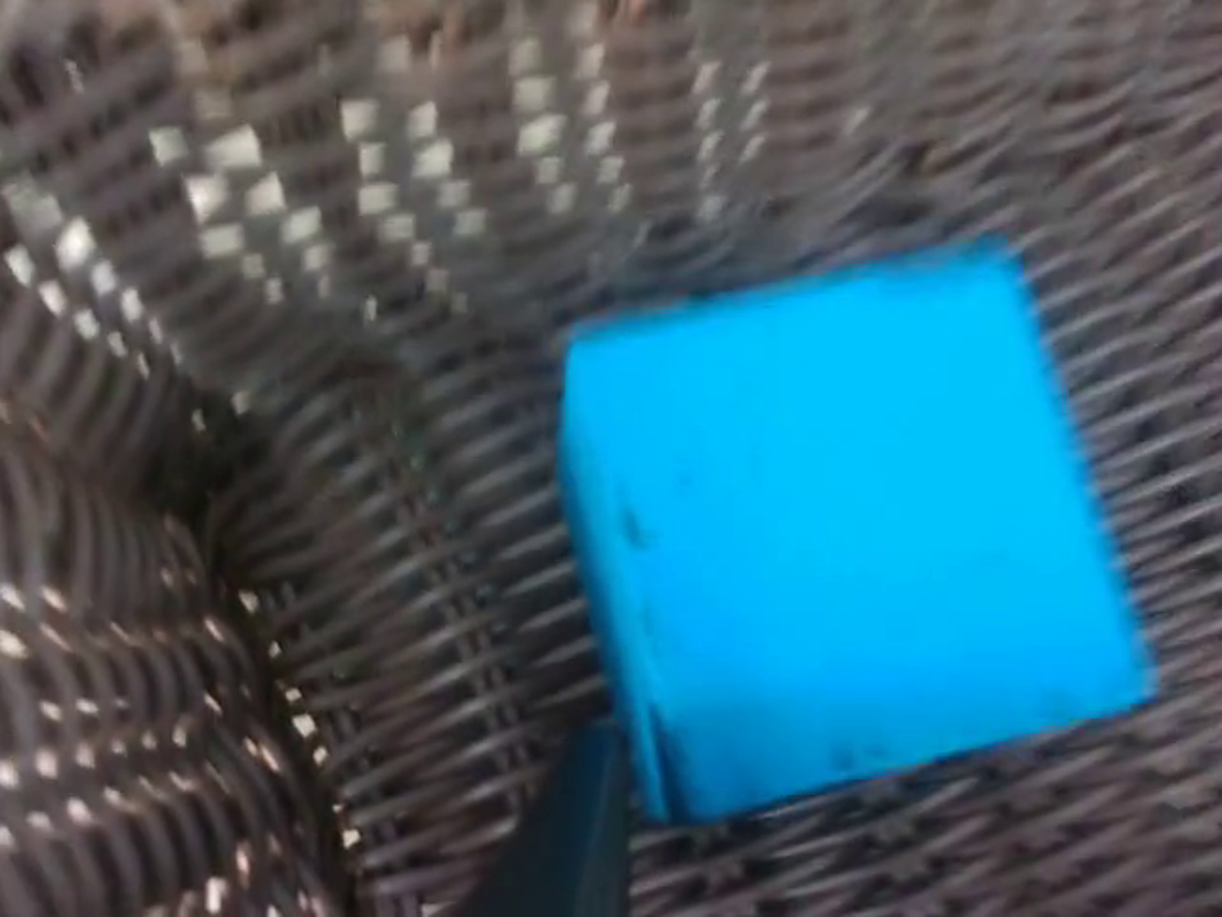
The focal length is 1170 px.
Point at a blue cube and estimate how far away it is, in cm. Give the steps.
Position in the image: (850, 568)
Endpoints: (776, 286), (904, 766)
Size in pixels = √((904 - 776)² + (766 - 286)²) = 497 px
Physical size ≈ 5.2 cm
Depth = focal length × physical size / size in pixels = 1170 × 5.2 / 497 = 12.2 cm
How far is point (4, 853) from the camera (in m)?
0.11
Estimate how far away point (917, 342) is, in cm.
12.6
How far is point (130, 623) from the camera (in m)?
0.14
